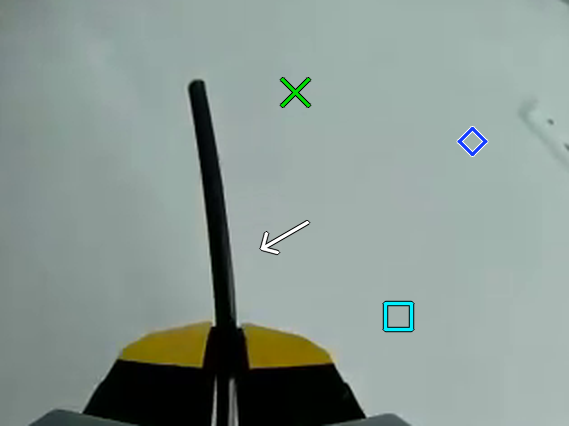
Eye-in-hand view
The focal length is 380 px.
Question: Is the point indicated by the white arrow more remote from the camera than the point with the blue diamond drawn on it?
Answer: Nope.

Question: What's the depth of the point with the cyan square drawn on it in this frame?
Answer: 20.5 cm.

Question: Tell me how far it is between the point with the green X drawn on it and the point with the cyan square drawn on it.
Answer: 17.3 cm.

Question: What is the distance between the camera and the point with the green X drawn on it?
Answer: 27.4 cm.

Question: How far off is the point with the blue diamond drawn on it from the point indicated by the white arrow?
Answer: 20.0 cm.

